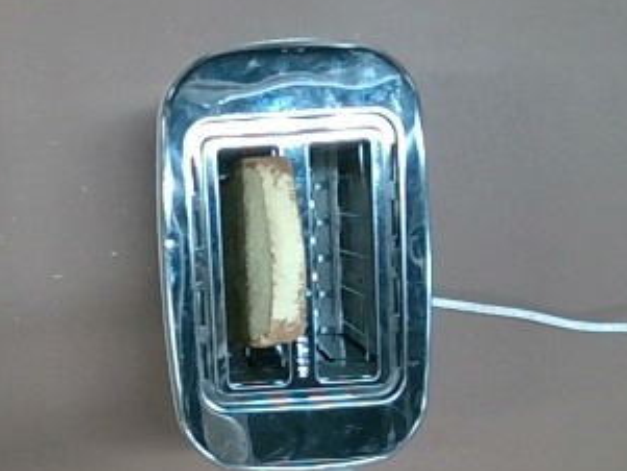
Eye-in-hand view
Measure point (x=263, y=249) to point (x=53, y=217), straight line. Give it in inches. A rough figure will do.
My estimate is 10 inches.
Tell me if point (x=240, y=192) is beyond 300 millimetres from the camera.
Yes
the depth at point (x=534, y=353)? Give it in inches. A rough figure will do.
It's about 27 inches away.
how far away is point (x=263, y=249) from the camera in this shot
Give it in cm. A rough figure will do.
Close to 43 centimetres.
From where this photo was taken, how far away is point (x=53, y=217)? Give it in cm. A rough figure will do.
I'd estimate 61 centimetres.
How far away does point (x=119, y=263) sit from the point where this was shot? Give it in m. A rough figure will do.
Looks like 0.62 metres.
